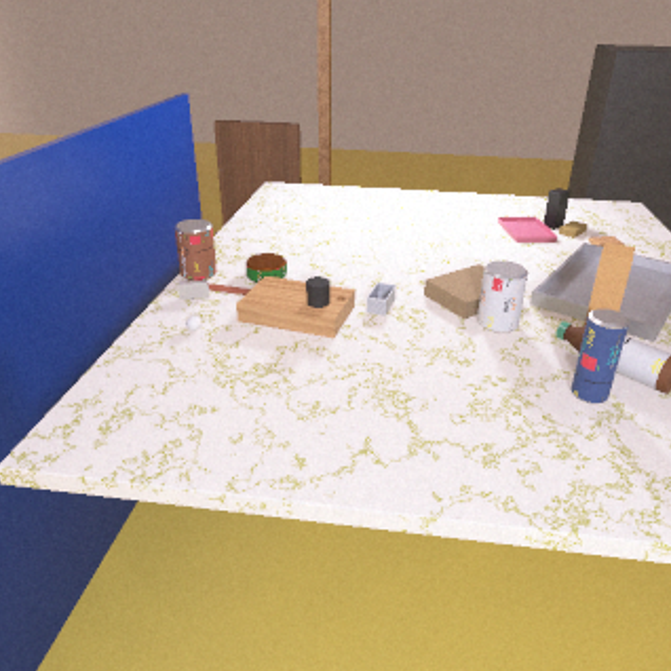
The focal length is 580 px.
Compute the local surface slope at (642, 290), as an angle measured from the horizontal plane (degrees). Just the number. 0
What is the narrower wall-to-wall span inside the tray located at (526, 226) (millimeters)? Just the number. 100
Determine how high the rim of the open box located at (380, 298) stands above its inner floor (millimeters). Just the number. 29
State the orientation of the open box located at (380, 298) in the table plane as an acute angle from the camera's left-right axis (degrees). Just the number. 70
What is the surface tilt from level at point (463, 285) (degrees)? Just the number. 1
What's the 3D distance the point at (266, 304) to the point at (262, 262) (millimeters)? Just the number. 189
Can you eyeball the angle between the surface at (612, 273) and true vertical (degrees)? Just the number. 0
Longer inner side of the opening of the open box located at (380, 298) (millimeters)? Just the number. 64
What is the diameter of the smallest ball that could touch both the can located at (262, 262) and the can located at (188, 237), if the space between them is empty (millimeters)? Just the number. 63
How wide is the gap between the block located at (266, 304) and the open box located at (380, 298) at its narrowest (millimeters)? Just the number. 27
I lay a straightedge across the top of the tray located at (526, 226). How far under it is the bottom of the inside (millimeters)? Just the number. 12
